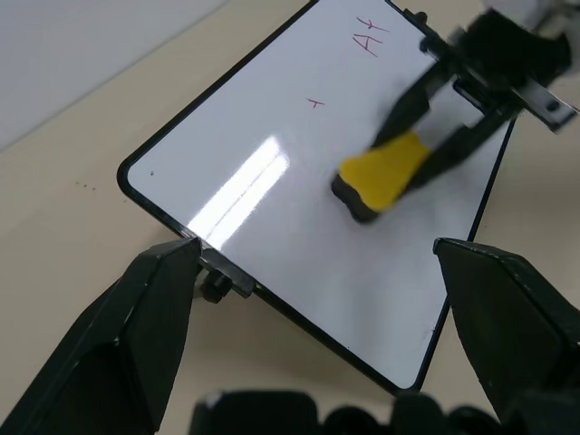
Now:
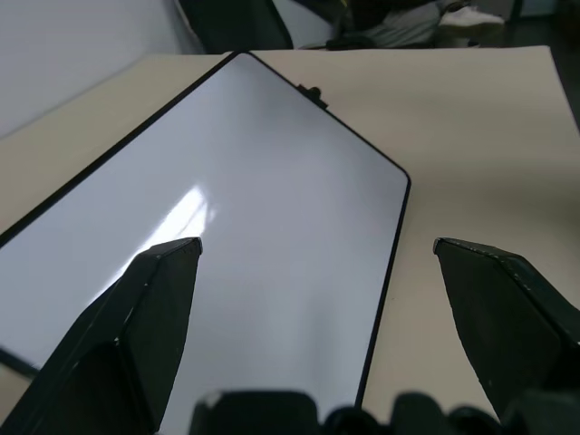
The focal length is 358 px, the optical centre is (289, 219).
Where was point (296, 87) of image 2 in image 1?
[402, 12]
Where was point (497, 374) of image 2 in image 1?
on the gripper
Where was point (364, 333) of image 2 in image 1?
hidden
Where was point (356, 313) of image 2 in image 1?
hidden
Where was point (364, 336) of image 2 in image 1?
hidden
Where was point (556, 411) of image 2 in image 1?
on the gripper
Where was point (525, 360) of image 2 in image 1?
on the gripper
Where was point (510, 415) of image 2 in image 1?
on the gripper
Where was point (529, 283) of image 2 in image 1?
on the gripper
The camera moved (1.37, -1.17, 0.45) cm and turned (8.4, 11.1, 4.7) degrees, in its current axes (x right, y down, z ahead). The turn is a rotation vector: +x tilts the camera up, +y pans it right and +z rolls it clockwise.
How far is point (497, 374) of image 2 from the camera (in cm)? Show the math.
Match in image 1: it moves with the camera, so can't triangulate
Depth by eye ≈ 7.4 cm
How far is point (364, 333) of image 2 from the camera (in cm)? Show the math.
Match in image 1: hidden, so can't triangulate
Depth by eye ≈ 24.9 cm
